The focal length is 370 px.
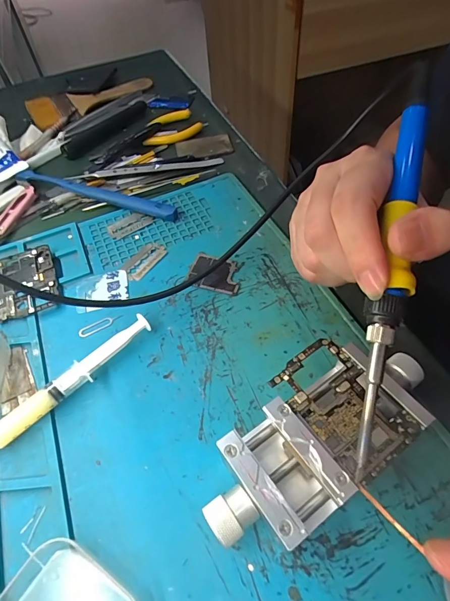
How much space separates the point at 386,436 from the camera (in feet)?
0.60

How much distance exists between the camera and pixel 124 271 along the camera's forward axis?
0.30 metres

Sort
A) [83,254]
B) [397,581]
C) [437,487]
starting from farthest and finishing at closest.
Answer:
[83,254], [437,487], [397,581]

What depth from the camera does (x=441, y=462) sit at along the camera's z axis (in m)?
0.20

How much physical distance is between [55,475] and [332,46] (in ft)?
2.94

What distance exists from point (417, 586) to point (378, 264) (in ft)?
0.49

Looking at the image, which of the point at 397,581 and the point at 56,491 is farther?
the point at 56,491

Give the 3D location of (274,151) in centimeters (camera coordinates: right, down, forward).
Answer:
(12.7, -37.9, 93.8)

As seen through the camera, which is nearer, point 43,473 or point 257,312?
point 43,473

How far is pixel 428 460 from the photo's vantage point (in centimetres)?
20.1

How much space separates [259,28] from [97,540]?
0.97 m

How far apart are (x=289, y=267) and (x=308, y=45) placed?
0.67 m

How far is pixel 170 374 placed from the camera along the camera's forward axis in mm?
244

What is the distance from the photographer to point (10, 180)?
0.37 metres

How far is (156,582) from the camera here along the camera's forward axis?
178 millimetres

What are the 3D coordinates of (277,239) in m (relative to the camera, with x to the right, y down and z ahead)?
(0.044, -0.051, 0.309)

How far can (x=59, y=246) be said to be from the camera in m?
0.32

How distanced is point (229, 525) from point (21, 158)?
410 mm

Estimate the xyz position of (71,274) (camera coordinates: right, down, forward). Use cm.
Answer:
(-12.5, -2.1, 29.9)

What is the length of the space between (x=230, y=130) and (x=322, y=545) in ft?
1.30

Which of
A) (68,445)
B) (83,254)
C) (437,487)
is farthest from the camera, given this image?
(83,254)

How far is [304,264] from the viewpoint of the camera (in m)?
0.21

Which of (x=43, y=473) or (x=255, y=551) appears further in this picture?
(x=43, y=473)
